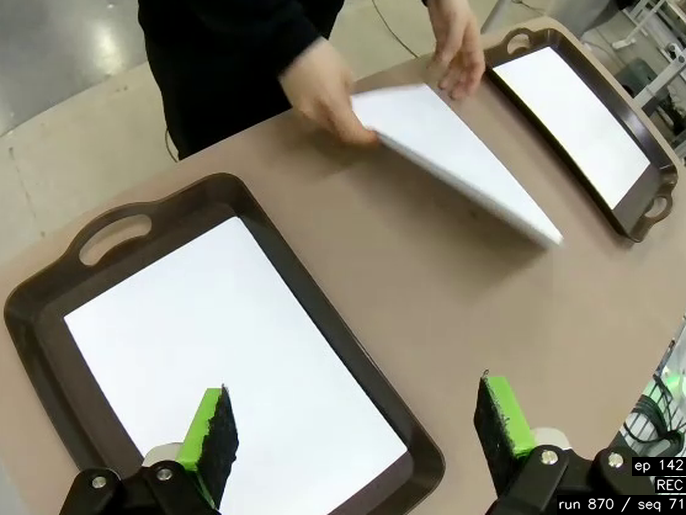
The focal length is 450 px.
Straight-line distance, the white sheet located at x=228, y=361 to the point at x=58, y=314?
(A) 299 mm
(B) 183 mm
(B)
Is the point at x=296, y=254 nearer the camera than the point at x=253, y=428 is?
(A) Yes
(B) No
(B)
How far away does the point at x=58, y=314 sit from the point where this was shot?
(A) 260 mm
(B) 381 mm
(B)
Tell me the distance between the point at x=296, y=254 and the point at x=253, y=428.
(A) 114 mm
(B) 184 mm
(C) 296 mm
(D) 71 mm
(B)
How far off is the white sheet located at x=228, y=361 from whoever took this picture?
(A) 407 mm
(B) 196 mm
(A)
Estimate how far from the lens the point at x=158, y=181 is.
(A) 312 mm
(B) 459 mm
(B)
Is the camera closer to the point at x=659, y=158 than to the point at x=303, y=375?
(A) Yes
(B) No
(B)
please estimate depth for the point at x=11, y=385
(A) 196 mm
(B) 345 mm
(B)
